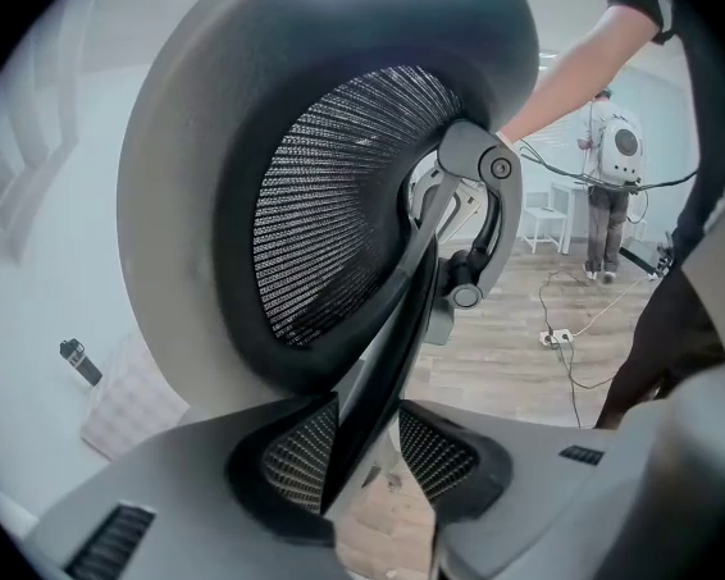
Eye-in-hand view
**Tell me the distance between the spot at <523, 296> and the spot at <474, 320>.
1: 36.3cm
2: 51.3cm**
2

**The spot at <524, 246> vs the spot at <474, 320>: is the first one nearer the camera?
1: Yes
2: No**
2

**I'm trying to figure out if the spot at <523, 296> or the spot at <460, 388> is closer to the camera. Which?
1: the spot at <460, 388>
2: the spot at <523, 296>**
1

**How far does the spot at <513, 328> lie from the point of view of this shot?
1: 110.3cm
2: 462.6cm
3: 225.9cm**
1

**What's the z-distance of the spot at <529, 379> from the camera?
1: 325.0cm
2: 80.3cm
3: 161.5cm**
2

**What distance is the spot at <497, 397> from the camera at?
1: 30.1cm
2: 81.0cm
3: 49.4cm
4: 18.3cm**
2

